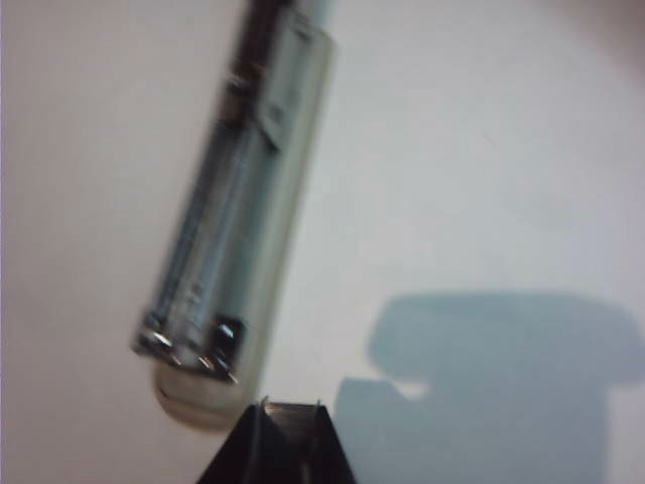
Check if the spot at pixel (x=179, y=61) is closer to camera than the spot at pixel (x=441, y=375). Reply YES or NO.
NO
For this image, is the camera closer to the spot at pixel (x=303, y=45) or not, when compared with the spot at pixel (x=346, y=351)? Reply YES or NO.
NO
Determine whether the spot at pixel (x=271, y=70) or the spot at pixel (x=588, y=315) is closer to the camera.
The spot at pixel (x=588, y=315)
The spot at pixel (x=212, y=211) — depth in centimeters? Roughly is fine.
15 centimeters
